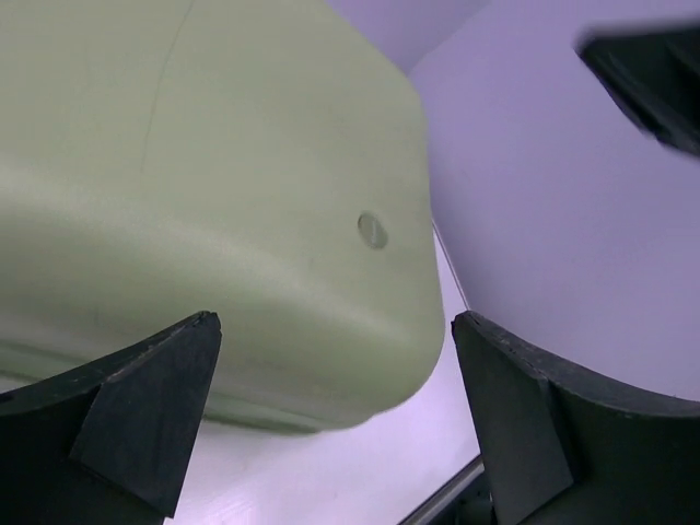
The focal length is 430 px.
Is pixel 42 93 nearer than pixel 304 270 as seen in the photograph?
Yes

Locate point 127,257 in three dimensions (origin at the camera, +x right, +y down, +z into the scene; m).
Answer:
(-0.102, -0.006, 0.187)

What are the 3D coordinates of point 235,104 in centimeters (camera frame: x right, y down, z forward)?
(-7.5, -10.3, 25.9)

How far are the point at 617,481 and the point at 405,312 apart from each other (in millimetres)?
231

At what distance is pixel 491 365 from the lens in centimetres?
11.2

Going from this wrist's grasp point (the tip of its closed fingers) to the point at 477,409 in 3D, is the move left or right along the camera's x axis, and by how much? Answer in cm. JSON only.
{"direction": "right", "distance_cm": 4.2}

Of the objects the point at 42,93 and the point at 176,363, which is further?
the point at 42,93

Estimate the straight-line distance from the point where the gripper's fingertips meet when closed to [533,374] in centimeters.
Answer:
7.5

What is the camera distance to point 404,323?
0.286 metres

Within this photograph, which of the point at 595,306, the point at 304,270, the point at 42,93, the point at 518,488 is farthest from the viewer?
the point at 595,306

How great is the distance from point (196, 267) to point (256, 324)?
1.73 inches

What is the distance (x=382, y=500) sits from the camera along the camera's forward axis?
50.9cm

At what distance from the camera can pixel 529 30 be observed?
2.442 ft

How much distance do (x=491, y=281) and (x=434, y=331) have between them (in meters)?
0.557

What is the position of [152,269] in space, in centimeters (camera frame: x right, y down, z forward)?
(-9.4, -0.1, 19.3)

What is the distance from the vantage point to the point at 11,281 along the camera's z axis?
6.92 inches

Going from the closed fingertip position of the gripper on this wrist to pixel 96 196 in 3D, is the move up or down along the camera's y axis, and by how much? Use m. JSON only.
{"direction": "up", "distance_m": 0.049}

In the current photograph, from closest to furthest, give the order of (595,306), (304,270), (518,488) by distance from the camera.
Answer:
(518,488), (304,270), (595,306)

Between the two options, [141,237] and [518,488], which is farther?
[141,237]

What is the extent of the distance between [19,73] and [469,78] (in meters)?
0.805

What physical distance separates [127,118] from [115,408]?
0.171 m

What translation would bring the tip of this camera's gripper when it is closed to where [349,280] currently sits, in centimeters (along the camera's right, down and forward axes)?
(0.2, -1.0, 11.4)

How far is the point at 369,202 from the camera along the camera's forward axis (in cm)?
31.5

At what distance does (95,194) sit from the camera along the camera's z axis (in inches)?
7.08

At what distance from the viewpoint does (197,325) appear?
0.424 feet

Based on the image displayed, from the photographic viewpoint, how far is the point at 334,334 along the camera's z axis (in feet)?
0.816

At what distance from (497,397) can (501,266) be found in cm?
74.6
